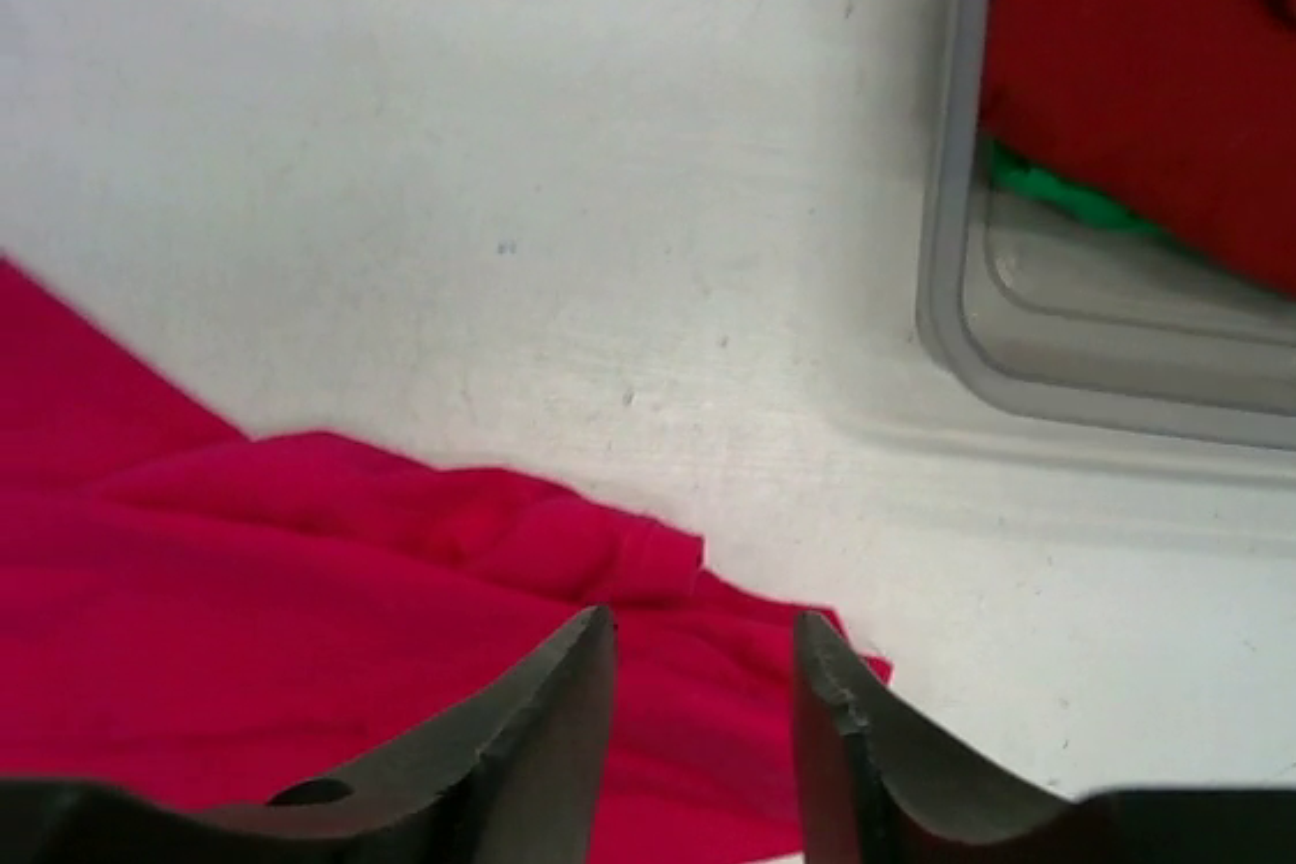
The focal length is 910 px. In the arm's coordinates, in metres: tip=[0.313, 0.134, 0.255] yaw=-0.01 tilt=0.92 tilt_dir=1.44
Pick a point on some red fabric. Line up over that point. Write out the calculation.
Red fabric: at (1149, 81)
Going straight down, the gripper lands at: (641, 584)
Error right in the picture ≈ 0.182 m
Error up in the picture ≈ 0.186 m
Picture right, in the arm's axes = (cos(yaw), sin(yaw)) = (cos(-0.01), sin(-0.01)) = (1.000, -0.010)
Picture up, in the arm's axes = (-sin(yaw), cos(yaw)) = (0.010, 1.000)
Move = error right × picture right + error up × picture up = 0.182 × (1.000, -0.010) + 0.186 × (0.010, 1.000) = (0.184, 0.184) m
Goal = tip + move = (0.313, 0.134) + (0.184, 0.184) = (0.497, 0.318) m
Distance to move = √(0.184² + 0.184²) = 0.260 m
Lined up already (within 0.02 m)? 0.260 ≥ 0.02, so no
